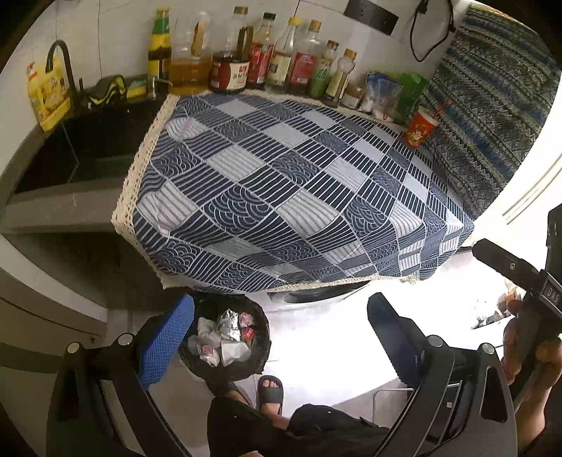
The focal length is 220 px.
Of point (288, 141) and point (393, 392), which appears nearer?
point (288, 141)

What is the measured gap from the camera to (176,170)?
307 millimetres

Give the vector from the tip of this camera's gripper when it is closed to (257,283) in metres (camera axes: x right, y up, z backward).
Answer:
(-0.057, -0.082, -0.377)

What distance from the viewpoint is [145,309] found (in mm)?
886

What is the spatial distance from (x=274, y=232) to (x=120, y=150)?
59.4 cm

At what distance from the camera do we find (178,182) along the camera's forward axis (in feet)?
0.97

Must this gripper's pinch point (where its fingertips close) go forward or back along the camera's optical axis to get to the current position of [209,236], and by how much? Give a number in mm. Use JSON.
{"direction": "forward", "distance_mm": 179}

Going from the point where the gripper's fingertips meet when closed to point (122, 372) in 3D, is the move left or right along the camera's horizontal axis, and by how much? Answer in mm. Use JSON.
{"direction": "left", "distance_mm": 57}

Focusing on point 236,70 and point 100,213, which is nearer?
point 100,213

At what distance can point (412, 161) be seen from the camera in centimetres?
53.1

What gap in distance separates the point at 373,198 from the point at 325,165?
0.11 meters

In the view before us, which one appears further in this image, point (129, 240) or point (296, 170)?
point (296, 170)

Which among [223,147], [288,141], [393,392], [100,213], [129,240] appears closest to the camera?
[100,213]

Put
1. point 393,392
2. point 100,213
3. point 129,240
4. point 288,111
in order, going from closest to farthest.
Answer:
point 100,213 → point 129,240 → point 288,111 → point 393,392

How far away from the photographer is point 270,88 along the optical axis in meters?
0.52

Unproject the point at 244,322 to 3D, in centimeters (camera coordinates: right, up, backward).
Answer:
(-10.4, -24.7, -56.7)

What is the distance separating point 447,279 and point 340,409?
4.449 ft

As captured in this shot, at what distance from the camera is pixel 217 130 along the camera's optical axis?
15.23 inches

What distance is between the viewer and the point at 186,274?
0.36 meters

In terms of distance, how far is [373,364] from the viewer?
1.03 metres

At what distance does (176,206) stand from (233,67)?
1.318 ft

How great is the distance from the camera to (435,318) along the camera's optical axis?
1.22 meters

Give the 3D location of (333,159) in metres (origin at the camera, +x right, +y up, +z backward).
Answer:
(0.106, 0.156, -0.421)

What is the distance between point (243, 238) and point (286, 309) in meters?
0.88

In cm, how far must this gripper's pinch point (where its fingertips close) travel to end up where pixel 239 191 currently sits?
21.9

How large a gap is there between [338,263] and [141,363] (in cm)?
43.9

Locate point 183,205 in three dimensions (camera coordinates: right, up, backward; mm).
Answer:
(-138, 41, -280)
